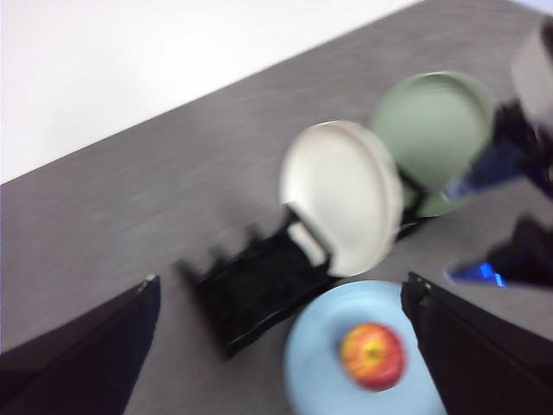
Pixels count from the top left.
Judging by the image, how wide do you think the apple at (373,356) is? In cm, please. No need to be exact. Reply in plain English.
Edge to edge, the apple at (373,356) spans 7 centimeters.
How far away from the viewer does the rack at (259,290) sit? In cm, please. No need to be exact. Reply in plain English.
From the lens, the rack at (259,290) is about 54 centimeters away.
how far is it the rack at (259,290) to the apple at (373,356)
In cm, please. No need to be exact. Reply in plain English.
As the crow flies, the rack at (259,290) to the apple at (373,356) is 18 centimeters.
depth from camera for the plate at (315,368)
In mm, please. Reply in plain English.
Relative to the camera, the plate at (315,368) sits at a depth of 486 millimeters.
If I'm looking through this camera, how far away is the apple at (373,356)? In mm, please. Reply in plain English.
The z-distance from the camera to the apple at (373,356) is 430 millimeters.
